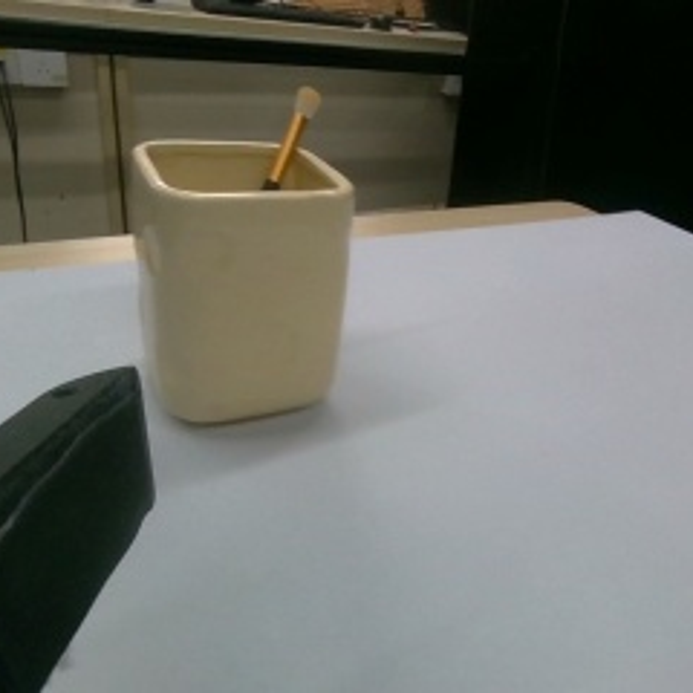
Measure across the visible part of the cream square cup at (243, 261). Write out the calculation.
True size ≈ 13.2 cm
Opposite edges: (243, 142), (243, 417)
Size in the image = 417 − 142 = 275 px
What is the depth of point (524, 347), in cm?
39.3
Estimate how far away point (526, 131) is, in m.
1.501
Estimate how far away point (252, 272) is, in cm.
25.0
